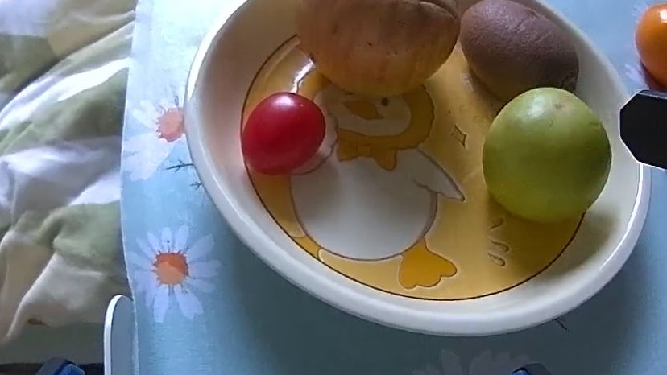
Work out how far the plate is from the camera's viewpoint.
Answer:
19 centimetres
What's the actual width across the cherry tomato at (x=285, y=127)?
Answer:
3 centimetres
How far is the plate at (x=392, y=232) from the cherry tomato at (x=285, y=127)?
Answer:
6 centimetres
